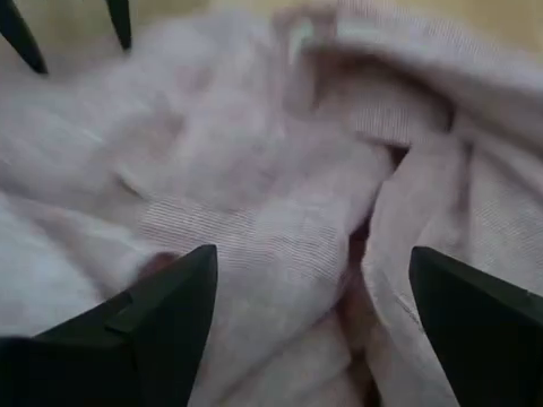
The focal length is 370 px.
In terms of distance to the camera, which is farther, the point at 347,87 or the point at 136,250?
the point at 347,87

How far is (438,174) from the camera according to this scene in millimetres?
152

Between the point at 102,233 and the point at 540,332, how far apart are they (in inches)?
4.61

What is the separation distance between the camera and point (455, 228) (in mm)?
146

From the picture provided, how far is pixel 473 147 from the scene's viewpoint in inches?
6.24

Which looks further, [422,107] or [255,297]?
[422,107]

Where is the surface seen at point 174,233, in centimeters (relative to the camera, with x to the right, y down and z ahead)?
(-3.1, 1.0, 11.7)

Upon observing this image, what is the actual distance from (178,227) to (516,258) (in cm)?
12.7

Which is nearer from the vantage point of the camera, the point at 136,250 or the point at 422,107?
the point at 136,250

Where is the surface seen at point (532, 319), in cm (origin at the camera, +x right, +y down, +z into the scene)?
(4.5, 2.0, 6.1)

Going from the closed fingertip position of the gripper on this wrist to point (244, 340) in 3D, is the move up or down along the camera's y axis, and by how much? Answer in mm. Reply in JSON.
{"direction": "down", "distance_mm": 23}

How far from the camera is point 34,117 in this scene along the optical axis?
0.477 feet

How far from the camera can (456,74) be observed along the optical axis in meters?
0.137

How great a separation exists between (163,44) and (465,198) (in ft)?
0.483

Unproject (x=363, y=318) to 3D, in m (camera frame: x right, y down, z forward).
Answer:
(0.036, 0.044, 0.139)

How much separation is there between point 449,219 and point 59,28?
0.701 ft

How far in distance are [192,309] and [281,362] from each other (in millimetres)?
57

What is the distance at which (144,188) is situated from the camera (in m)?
0.130

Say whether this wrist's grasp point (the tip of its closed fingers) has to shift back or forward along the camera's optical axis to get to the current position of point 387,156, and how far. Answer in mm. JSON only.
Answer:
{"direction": "forward", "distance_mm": 46}

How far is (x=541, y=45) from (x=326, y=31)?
0.201 metres

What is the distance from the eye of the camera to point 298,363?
0.127 m

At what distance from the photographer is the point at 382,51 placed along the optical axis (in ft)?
0.455

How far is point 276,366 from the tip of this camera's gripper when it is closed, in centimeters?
4.3

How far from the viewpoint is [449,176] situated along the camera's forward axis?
153mm

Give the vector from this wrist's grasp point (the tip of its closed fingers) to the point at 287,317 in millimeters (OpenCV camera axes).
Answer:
(-9, 17, 4)
